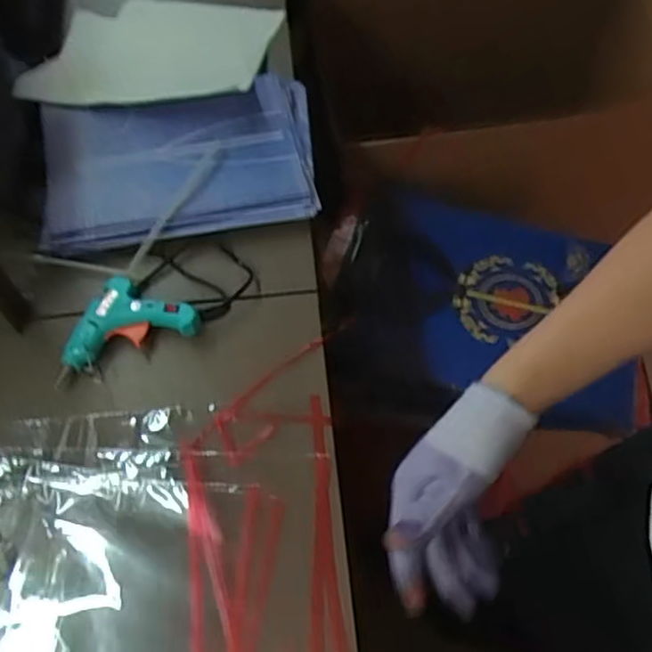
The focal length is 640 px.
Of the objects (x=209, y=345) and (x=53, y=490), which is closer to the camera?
(x=53, y=490)

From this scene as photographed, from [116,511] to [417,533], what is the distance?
0.910ft

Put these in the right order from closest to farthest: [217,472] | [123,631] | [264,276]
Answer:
1. [123,631]
2. [217,472]
3. [264,276]

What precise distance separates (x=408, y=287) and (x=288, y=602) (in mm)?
493

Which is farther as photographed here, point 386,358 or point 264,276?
point 386,358

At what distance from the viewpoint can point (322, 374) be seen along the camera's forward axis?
61.7 centimetres

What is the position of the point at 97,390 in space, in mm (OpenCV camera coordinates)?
(-223, 63, 629)

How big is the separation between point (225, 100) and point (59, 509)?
540 millimetres

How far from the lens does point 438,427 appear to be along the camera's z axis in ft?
1.427

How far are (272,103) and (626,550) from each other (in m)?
0.649

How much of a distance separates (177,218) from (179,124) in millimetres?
150

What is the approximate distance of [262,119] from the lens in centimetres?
81.9

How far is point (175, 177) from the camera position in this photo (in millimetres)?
770

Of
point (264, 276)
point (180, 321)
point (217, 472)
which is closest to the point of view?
point (217, 472)

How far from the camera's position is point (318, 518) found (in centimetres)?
54.2

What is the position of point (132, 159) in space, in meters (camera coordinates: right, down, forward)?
(-0.230, -0.197, 0.765)

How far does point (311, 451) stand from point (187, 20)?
875 millimetres

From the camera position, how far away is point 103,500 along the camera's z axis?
0.552 metres

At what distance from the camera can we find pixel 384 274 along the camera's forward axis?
2.949ft

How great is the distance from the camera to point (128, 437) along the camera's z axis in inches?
23.03

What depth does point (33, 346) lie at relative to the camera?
649mm

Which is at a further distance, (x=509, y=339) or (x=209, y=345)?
(x=509, y=339)

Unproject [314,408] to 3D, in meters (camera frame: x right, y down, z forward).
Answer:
(-0.010, 0.077, 0.598)
